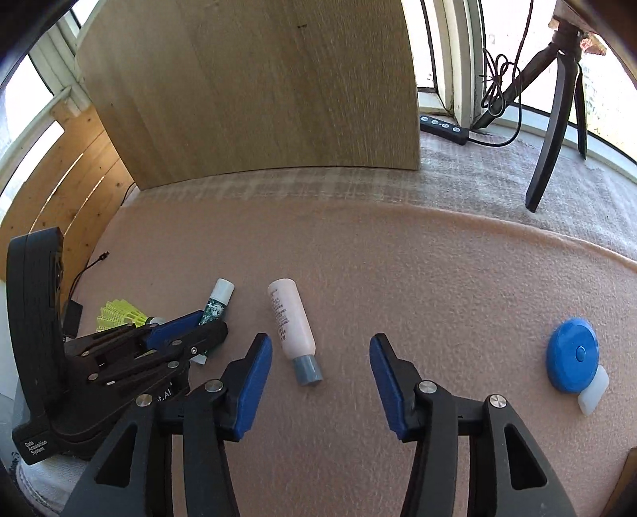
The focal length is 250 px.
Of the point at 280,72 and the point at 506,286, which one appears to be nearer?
the point at 506,286

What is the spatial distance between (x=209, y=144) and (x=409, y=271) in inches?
11.30

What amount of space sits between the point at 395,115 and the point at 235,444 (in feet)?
0.94

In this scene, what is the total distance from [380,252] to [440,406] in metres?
0.13

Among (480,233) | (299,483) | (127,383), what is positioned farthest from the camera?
(480,233)

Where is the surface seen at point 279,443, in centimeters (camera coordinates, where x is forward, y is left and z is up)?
(13.2, 2.6, -10.9)

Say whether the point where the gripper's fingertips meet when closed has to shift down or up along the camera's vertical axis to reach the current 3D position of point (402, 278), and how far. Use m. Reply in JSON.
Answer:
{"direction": "up", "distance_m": 0.035}

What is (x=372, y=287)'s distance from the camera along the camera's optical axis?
0.17 meters

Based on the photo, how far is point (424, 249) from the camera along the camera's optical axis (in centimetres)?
16.6

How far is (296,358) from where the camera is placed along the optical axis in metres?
0.14

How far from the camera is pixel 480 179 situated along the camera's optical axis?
182mm

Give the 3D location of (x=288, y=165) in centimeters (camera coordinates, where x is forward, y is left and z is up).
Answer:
(25.9, 3.6, 12.6)

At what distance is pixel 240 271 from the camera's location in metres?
0.21

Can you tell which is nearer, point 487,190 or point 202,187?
point 487,190

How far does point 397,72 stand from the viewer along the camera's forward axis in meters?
0.14

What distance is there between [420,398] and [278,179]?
9.95 inches

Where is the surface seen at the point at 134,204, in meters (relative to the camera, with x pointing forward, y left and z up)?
(0.401, 0.397, 0.154)

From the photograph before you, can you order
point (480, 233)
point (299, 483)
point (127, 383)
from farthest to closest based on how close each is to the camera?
point (480, 233) > point (299, 483) > point (127, 383)

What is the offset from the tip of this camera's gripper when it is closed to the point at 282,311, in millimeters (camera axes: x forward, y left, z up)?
(26, 25, 14)

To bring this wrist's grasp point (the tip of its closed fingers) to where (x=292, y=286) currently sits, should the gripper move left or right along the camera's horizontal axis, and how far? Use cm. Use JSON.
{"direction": "left", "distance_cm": 2.0}

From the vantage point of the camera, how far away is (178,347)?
0.13 metres

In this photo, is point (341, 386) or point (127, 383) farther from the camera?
point (341, 386)

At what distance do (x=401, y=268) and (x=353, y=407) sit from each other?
0.10m

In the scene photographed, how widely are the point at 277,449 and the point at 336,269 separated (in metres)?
0.14

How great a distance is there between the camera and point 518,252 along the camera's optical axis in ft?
0.46

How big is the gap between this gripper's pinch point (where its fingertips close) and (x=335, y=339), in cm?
2.9

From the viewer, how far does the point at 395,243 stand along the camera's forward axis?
176mm
